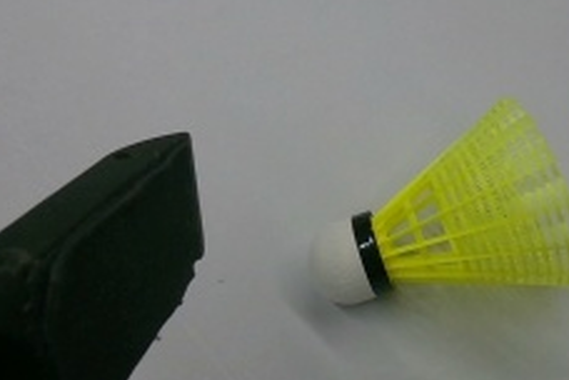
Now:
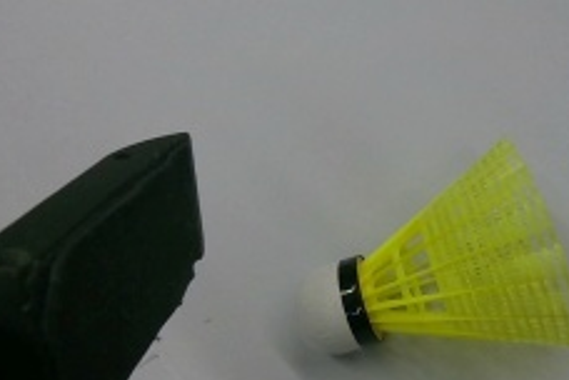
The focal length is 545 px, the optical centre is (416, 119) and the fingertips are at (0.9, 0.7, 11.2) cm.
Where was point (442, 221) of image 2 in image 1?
[451, 169]
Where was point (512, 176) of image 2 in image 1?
[516, 124]
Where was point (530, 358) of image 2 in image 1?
[531, 307]
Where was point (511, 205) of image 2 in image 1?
[516, 148]
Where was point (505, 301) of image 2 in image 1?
[512, 236]
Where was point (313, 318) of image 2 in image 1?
[328, 266]
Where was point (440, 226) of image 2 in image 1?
[449, 173]
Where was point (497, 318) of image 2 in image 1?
[505, 254]
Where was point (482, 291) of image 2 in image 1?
[491, 228]
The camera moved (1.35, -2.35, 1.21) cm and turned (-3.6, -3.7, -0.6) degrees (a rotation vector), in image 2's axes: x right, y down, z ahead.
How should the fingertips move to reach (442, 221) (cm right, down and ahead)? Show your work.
Same point in image 1: (451, 169)
Lens distortion: small
With the camera's turn undone = (451, 169) rotated by (3.6, 3.7, 0.6) degrees = (486, 135)
Shift in y = 135 - 221 = -86 px
Pixels from centre = 135 - 119 = 16 px
Depth = (focal length * move down - pixels from centre * move ahead) / shift = (545 * (-2.35) - 16 * 1.21) / (-86) = (-1280.75 - 19.36) / (-86) = -1300.11 / (-86) = 15.1 cm
Right of the camera = (x - centre x) * depth / focal length = (442 - 416) * 15.1 / 545 = 0.7 cm
Down from the camera = (y - centre y) * depth / focal length = (221 - 119) * 15.1 / 545 = 2.8 cm
From the fingertips = (right, down, depth) - fingertips = (0.7, 2.8, 15.1) - (0.9, 0.7, 11.2) = (-0.2, 2.1, 3.9) cm
Between the fingers? no
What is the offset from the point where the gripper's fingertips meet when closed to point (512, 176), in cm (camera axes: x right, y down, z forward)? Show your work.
Same point in image 1: (516, 124)
Lens distortion: small
With the camera's turn undone = (516, 124) rotated by (3.6, 3.7, 0.6) degrees = (553, 91)
Shift in y = 91 - 176 = -85 px
Pixels from centre = 91 - 119 = -28 px
Depth = (focal length * move down - pixels from centre * move ahead) / shift = (545 * (-2.35) - (-28) * 1.21) / (-85) = (-1280.75 - (-33.88)) / (-85) = -1246.87 / (-85) = 14.7 cm
Right of the camera = (x - centre x) * depth / focal length = (512 - 416) * 14.7 / 545 = 2.6 cm
Down from the camera = (y - centre y) * depth / focal length = (176 - 119) * 14.7 / 545 = 1.5 cm
From the fingertips = (right, down, depth) - fingertips = (2.6, 1.5, 14.7) - (0.9, 0.7, 11.2) = (1.7, 0.8, 3.5) cm
Between the fingers? no
